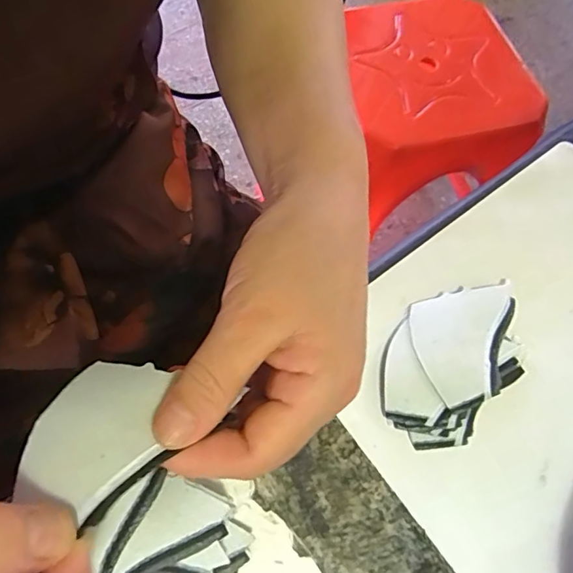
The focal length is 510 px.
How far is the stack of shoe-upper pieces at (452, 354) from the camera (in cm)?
32.2
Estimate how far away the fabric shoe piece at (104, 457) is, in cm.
20.1
